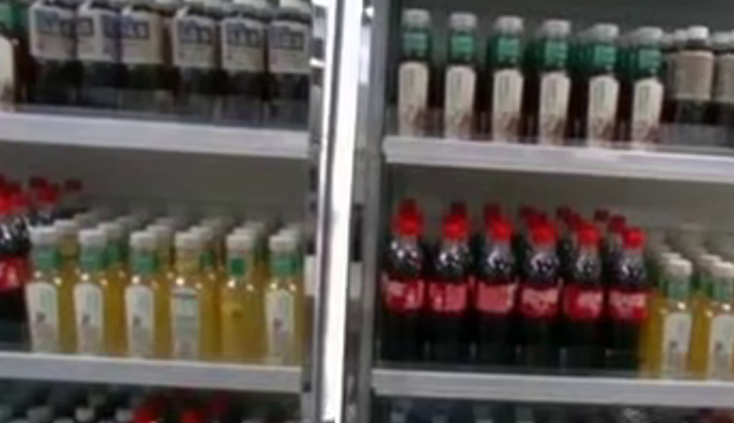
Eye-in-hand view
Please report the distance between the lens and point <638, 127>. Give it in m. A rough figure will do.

1.09 m

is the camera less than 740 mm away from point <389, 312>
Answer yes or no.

no

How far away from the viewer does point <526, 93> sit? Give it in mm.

1132 mm

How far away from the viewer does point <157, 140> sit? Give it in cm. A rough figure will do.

112 cm

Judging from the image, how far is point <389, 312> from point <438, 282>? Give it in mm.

90 mm

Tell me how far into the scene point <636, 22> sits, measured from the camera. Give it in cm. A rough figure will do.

133 cm

